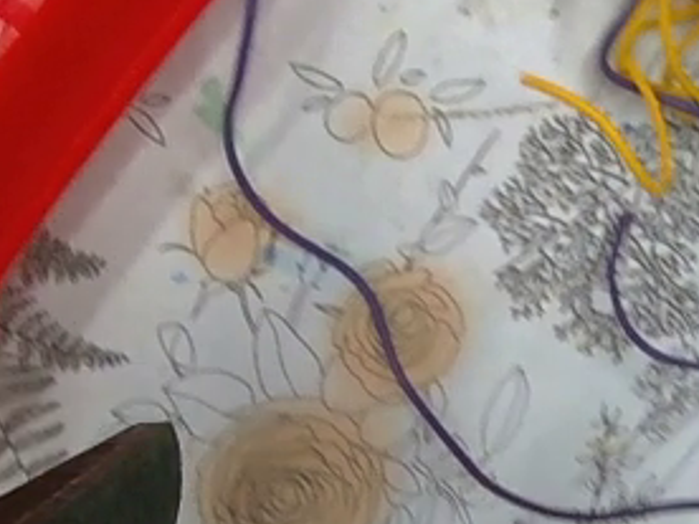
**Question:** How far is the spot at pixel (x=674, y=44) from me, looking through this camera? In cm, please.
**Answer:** 19.9 centimeters

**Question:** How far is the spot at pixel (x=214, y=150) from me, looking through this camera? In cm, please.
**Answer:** 19.4 centimeters

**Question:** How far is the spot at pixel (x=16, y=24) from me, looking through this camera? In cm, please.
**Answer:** 14.3 centimeters

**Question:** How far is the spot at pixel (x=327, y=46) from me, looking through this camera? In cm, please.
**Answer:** 19.3 centimeters

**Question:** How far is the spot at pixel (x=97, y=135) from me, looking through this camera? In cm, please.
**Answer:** 16.0 centimeters

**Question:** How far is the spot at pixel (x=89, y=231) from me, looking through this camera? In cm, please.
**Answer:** 19.4 centimeters

